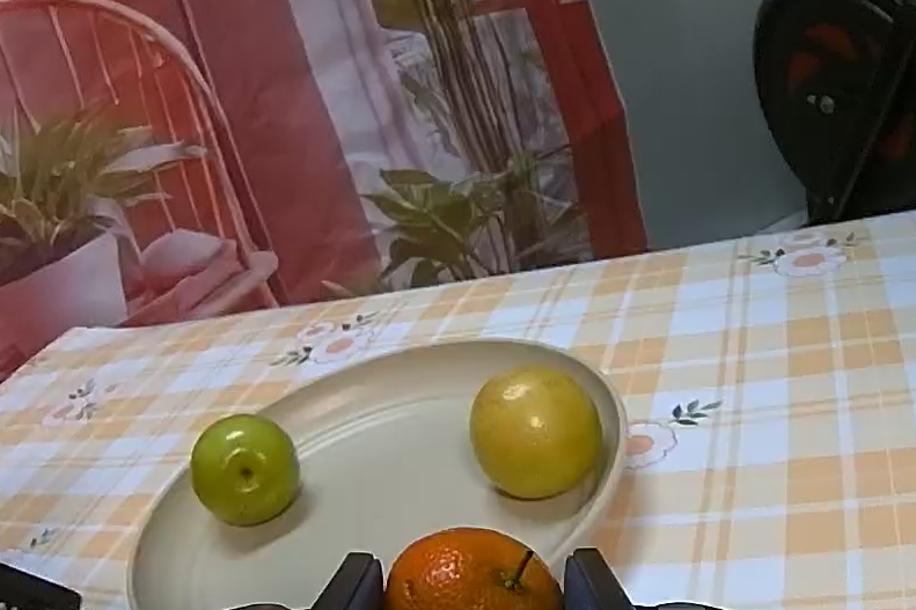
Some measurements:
Query: Which object lies further away from the lens, the yellow fruit at [535, 430] or the exercise bike at [908, 85]?
Result: exercise bike
Query: The yellow fruit at [535, 430]: how wide? Report lengths in inches.
Result: 1.8
Query: camera to the orange fruit at [470, 602] distance pls
Report lengths in inches.
Result: 5.3
